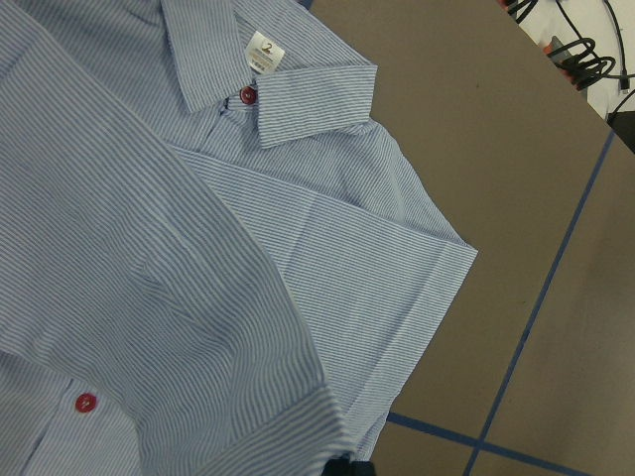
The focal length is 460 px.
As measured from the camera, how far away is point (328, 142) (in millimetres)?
376

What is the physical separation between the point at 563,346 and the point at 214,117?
498 mm

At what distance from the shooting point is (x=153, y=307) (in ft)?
0.77

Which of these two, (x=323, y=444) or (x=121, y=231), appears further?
(x=121, y=231)

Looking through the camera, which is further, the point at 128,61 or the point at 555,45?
the point at 555,45

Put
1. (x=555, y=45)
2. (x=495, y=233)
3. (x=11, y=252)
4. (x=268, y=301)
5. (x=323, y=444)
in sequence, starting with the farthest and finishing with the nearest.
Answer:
1. (x=555, y=45)
2. (x=495, y=233)
3. (x=11, y=252)
4. (x=268, y=301)
5. (x=323, y=444)

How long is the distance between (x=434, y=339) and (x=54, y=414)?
332 millimetres

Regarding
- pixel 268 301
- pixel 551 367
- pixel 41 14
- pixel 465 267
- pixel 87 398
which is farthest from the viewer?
pixel 551 367

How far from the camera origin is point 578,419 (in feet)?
2.00

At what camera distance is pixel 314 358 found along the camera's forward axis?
0.19 meters

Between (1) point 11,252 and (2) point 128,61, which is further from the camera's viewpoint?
(2) point 128,61

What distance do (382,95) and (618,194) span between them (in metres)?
0.38

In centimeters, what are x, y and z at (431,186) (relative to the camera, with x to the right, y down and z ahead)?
(10.6, -5.1, 43.3)

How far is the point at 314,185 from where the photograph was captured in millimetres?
374

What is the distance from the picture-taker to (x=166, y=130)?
311 mm

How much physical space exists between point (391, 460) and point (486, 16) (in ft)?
1.44

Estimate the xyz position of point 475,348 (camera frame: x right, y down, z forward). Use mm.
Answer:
(169, 116, 494)

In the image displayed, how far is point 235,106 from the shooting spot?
1.081 ft

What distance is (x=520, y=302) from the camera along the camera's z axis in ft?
1.70

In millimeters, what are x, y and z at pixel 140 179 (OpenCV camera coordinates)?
(-85, -29, 220)

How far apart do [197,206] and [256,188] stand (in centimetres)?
12.7

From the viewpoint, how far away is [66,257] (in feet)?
0.80

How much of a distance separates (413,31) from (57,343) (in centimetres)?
36.0
